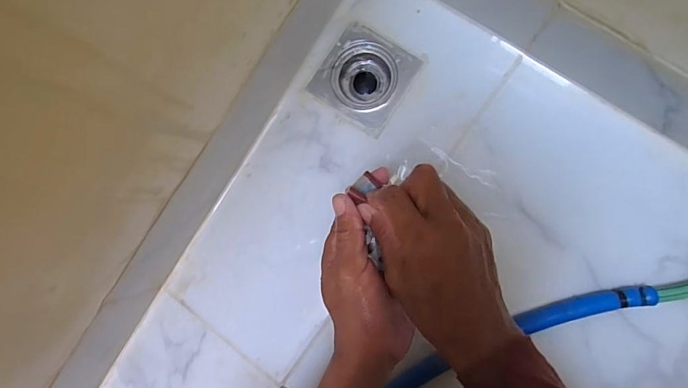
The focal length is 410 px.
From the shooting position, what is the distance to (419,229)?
0.29 metres

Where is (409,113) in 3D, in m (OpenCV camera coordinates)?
(0.072, -0.089, 0.447)

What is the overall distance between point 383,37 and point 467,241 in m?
0.27

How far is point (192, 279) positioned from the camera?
46.5cm

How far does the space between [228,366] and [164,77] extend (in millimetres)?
334

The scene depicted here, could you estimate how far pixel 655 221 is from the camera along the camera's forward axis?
41.1 centimetres

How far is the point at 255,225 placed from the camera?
463 millimetres

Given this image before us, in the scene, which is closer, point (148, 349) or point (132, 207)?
point (132, 207)

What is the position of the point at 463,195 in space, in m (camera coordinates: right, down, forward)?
(0.127, 0.001, 0.438)

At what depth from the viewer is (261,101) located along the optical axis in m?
0.46

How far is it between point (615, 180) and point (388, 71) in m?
0.26

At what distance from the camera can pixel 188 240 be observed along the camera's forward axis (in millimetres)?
467

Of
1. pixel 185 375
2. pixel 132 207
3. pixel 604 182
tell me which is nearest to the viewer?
pixel 132 207

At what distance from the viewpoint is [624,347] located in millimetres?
408

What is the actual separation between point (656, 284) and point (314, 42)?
0.43m

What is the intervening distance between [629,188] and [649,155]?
38 mm

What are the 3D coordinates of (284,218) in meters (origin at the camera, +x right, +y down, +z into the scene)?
(-0.068, 0.028, 0.461)

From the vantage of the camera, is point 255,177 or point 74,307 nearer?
point 74,307

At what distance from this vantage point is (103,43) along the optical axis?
207 millimetres

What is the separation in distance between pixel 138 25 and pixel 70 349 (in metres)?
0.30

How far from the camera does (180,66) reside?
274mm

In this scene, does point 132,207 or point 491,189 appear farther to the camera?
point 491,189

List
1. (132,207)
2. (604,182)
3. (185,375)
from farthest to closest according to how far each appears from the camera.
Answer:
(185,375), (604,182), (132,207)
